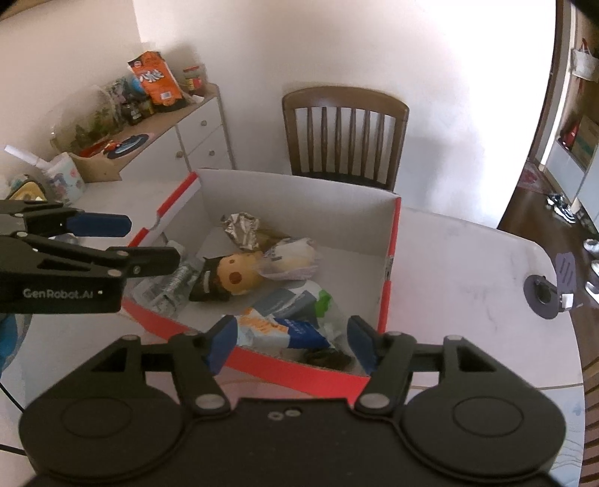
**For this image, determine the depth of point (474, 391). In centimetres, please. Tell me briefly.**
Roughly 5.3 cm from the viewpoint.

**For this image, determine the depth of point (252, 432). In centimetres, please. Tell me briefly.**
Roughly 4.8 cm from the viewpoint.

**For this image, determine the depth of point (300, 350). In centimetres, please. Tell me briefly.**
Roughly 23.2 cm from the viewpoint.

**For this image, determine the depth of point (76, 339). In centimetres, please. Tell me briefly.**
Roughly 31.2 cm from the viewpoint.

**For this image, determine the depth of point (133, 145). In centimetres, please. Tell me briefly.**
Roughly 67.1 cm from the viewpoint.

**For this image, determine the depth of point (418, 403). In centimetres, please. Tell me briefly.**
Roughly 5.3 cm from the viewpoint.

